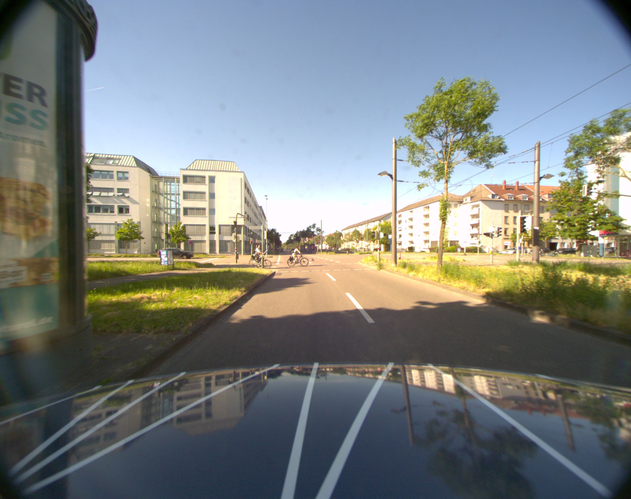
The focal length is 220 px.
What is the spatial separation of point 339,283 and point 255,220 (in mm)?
68406

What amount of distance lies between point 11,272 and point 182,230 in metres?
51.4

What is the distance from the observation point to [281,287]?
962 centimetres

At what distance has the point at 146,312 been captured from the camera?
4979 mm

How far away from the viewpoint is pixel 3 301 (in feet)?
6.70

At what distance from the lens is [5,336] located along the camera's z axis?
2053mm

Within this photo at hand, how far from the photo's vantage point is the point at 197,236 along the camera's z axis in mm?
48665

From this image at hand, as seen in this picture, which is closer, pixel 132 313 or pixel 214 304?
pixel 132 313

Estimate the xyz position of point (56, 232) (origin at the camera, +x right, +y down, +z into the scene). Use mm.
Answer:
(-2817, -214, 2394)

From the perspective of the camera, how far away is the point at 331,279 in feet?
37.4

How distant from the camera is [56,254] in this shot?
7.80 ft

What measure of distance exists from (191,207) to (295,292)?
49024 mm

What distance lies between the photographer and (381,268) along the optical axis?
48.1ft

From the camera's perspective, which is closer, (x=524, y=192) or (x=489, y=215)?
(x=489, y=215)

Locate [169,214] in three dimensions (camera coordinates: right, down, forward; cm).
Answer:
(-3458, -887, 5186)

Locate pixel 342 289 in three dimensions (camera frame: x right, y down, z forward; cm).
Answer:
(102, 148, 874)

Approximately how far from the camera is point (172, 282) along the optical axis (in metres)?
8.66

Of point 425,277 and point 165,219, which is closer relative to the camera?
point 425,277

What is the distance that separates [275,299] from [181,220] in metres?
49.8

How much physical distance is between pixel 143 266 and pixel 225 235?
3889cm

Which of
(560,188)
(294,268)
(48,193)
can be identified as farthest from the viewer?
(560,188)

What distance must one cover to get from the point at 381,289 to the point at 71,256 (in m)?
8.05

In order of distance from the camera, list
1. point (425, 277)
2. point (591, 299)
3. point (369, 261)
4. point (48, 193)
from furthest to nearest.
1. point (369, 261)
2. point (425, 277)
3. point (591, 299)
4. point (48, 193)
